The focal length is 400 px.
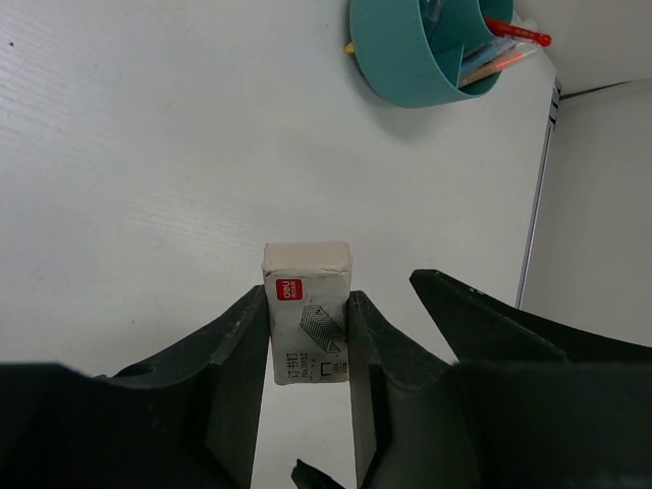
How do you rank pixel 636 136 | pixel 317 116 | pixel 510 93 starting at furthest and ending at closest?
pixel 636 136
pixel 510 93
pixel 317 116

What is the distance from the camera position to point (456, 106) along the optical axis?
0.506 metres

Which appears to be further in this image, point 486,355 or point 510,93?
point 510,93

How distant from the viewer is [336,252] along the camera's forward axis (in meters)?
0.135

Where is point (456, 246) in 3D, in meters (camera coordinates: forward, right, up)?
(0.531, 0.180, 0.006)

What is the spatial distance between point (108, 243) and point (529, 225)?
0.635m

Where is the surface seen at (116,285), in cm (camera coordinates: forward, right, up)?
(26.9, -14.0, -2.4)

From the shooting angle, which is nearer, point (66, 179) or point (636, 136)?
point (66, 179)

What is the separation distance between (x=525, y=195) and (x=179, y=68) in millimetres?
570

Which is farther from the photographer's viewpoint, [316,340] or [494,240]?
[494,240]

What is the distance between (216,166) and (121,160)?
0.068 metres

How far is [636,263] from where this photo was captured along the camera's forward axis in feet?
2.116

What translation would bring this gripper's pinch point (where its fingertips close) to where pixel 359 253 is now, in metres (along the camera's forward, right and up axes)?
(0.265, 0.044, 0.014)

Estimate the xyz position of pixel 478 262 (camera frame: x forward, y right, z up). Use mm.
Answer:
(570, 224, -17)

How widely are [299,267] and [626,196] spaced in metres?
0.762

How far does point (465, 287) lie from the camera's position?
16.7cm

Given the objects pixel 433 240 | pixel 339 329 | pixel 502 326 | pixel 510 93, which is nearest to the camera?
pixel 339 329

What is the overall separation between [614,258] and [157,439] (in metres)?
0.803

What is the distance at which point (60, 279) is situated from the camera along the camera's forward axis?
0.248 meters

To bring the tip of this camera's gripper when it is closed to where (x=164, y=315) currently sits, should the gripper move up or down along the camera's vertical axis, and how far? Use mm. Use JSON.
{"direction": "down", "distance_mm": 31}

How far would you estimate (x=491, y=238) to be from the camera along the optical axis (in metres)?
0.589

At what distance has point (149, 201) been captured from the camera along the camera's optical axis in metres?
0.278

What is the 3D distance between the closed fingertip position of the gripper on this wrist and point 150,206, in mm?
180

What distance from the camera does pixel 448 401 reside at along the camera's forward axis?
0.119 ft

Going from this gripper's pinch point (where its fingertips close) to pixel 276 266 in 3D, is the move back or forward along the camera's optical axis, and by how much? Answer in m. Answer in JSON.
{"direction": "back", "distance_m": 0.020}

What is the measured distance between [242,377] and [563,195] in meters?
0.818

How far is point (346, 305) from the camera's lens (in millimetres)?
134
